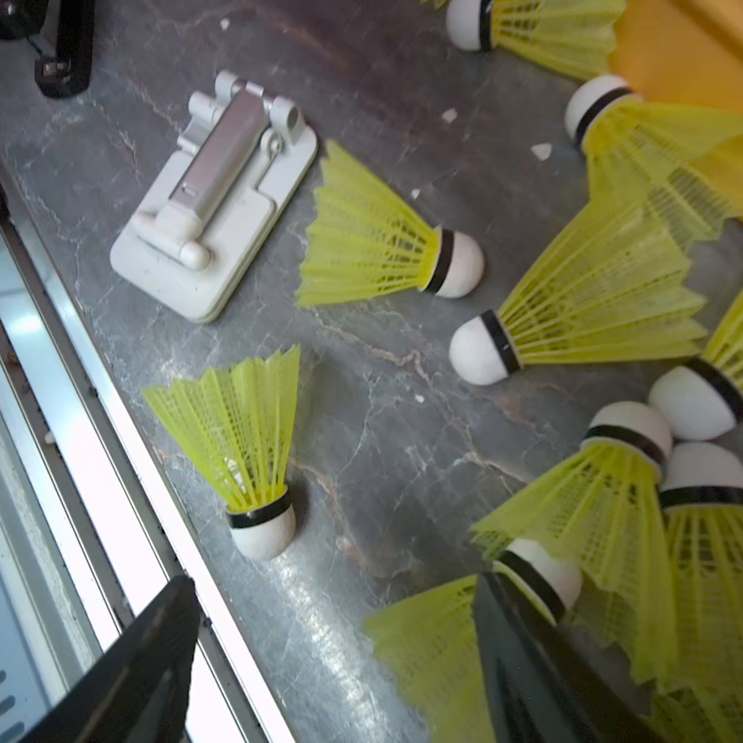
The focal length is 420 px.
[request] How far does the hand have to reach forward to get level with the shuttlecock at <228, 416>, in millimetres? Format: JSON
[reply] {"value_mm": 77}
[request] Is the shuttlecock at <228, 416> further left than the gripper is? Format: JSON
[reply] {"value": true}
